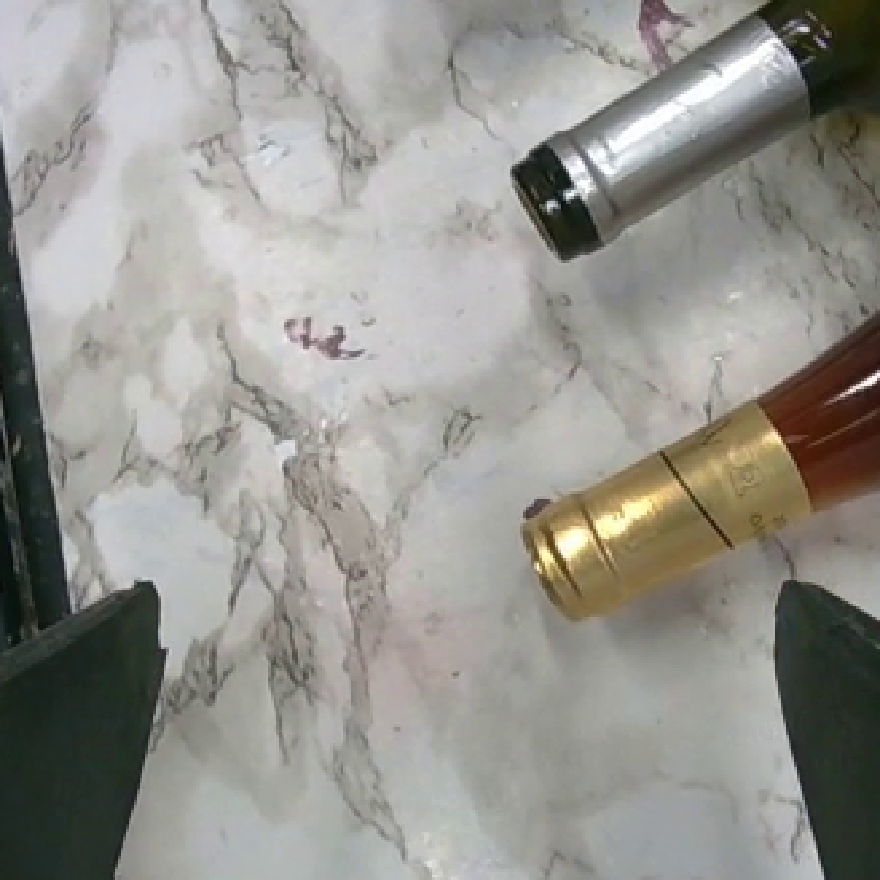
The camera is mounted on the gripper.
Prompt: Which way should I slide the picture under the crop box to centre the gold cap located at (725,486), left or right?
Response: left

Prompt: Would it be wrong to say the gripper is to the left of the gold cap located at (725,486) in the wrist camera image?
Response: no

